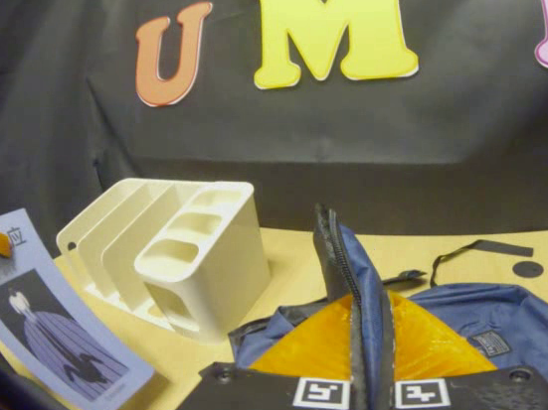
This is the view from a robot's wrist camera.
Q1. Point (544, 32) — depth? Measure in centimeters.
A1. Looks like 29.3 centimeters.

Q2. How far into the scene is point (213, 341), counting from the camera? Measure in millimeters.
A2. About 417 millimeters.

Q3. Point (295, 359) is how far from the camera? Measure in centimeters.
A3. Maybe 9.6 centimeters.

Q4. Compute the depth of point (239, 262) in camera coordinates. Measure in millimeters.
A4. Its depth is about 475 millimeters.

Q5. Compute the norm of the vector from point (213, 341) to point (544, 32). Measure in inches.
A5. Looks like 29.8 inches.

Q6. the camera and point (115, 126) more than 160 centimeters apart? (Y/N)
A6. N

